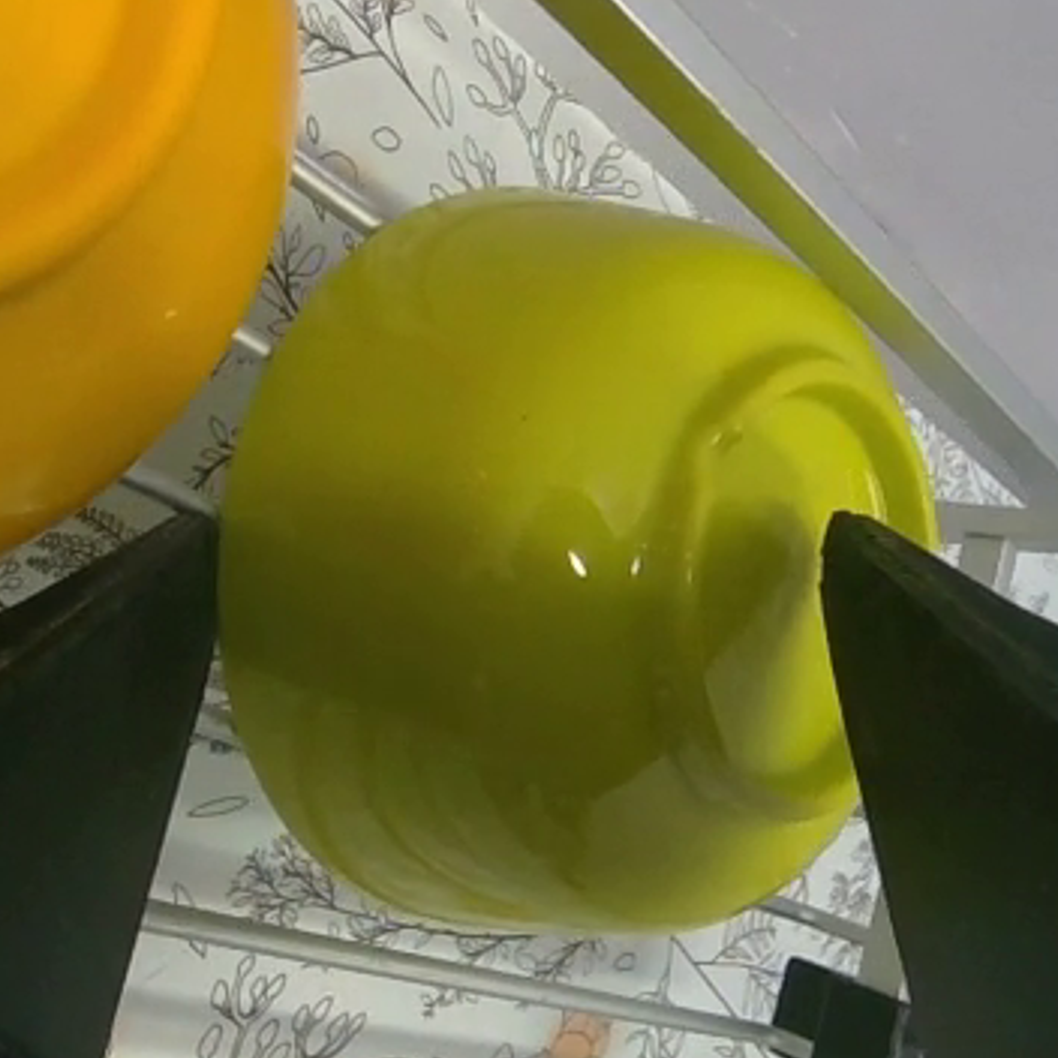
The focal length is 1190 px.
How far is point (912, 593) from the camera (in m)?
0.113
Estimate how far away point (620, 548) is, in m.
0.124
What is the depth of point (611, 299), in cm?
13.6
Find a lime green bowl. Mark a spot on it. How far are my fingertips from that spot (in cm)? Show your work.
Where the fingertips would meet: at (516, 541), depth: about 14.9 cm
Lime green bowl: at (557, 443), depth: about 12.6 cm
Forward = object depth - fingertip depth = 12.6 - 14.9 = -2.3 cm
Right of the fingertips: about 0.5 cm
Down from the fingertips: about -1.3 cm
Straight-line distance = sqrt(forward^2 + right^2 + down^2) = sqrt((-2.3)^2 + 0.5^2 + (-1.3)^2) = 2.7 cm
